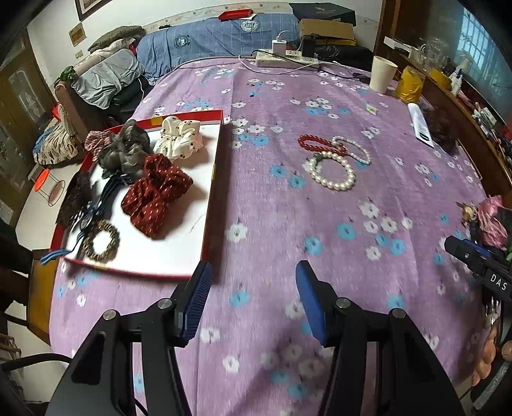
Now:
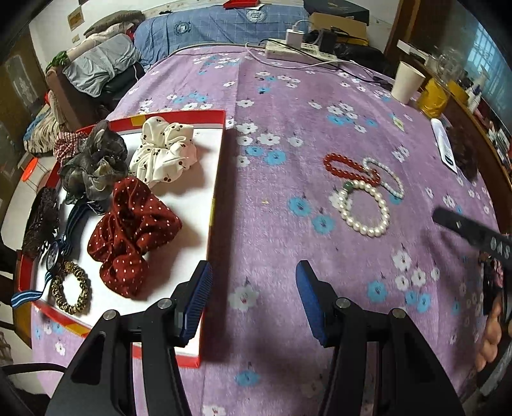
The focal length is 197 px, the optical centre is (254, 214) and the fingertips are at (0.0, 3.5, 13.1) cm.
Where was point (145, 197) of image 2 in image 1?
[167, 165]
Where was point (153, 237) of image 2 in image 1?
[173, 190]
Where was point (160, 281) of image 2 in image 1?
[175, 225]
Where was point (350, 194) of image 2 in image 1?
[319, 162]
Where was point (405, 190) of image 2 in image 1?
[372, 159]
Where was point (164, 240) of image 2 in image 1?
[179, 194]
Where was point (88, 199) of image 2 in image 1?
[122, 172]
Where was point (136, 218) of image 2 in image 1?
[161, 179]
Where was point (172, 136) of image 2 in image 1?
[185, 128]
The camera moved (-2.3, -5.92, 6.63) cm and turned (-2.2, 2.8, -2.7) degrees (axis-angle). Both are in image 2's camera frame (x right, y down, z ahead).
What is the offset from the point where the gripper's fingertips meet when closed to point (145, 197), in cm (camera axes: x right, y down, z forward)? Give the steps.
Same point in image 1: (167, 165)
Lens distortion: too large to triangulate
Depth ≈ 14.7 cm
Right of the camera ≈ -9.2 cm
Down from the camera ≈ -1.4 cm
Offset = (right, down, depth) - fingertips = (-9.2, -1.4, 14.7) - (0.0, 3.5, 13.1) = (-9.2, -4.9, 1.6) cm
Between the fingers? no
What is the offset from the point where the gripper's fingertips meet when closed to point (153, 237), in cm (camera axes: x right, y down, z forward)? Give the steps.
Same point in image 1: (173, 190)
Lens distortion: too large to triangulate
Depth ≈ 13.9 cm
Right of the camera ≈ -7.9 cm
Down from the camera ≈ 1.8 cm
Offset = (right, down, depth) - fingertips = (-7.9, 1.8, 13.9) - (0.0, 3.5, 13.1) = (-7.9, -1.7, 0.8) cm
Between the fingers? no
